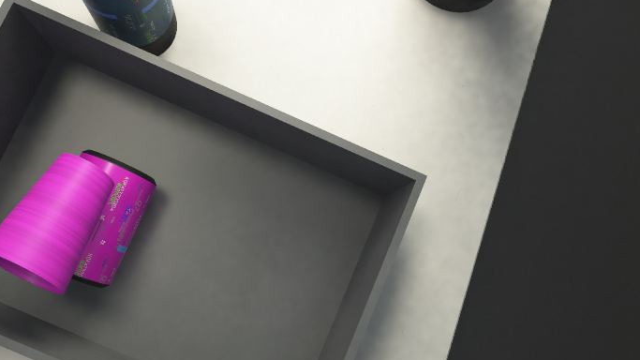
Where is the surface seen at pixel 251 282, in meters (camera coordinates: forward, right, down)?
(0.605, -0.068, 0.102)

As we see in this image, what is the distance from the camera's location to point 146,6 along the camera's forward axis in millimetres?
519

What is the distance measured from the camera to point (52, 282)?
1.466ft

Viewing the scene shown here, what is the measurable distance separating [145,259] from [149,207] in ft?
0.168

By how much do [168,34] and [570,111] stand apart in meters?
0.740

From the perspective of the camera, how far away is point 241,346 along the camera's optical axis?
23.40 inches

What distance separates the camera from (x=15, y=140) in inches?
23.46

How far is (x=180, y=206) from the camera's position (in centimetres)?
60.7

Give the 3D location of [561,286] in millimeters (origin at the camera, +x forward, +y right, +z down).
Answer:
(887, 346, 153)

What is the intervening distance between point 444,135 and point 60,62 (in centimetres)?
40.3

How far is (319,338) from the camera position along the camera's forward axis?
60.5 centimetres

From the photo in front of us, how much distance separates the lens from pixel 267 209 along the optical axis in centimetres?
61.7

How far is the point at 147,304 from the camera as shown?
58.9 cm

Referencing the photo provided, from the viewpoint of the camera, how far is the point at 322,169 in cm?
62.8

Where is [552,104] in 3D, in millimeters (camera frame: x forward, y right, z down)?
(1150, 428, -139)
